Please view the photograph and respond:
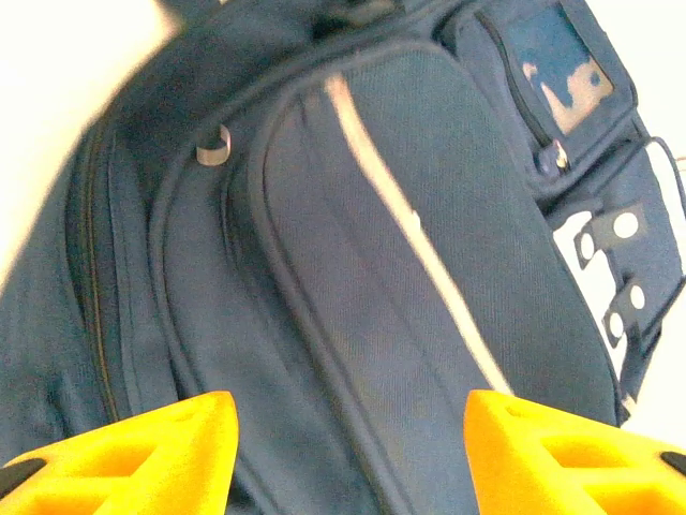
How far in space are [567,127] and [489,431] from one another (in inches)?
10.57

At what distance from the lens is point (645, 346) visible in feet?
1.02

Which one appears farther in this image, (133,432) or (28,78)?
(28,78)

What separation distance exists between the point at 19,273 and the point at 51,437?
63 mm

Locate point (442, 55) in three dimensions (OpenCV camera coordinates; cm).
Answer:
(4.6, -9.4, 19.8)

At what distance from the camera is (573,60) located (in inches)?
11.52

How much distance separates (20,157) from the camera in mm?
168

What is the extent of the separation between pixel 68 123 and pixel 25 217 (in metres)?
0.04

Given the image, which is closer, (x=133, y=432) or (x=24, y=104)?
(x=133, y=432)

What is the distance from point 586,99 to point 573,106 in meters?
0.02

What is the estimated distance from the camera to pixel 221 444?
0.08 metres

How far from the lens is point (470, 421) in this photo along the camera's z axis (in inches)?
3.55

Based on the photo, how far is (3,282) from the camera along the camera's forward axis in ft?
0.52

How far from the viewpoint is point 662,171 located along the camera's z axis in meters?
0.32

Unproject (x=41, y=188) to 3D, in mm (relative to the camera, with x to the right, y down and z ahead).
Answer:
(-125, -28, 172)

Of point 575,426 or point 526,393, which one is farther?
point 526,393

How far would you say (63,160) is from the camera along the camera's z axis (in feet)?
0.57

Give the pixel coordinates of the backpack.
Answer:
(407, 268)
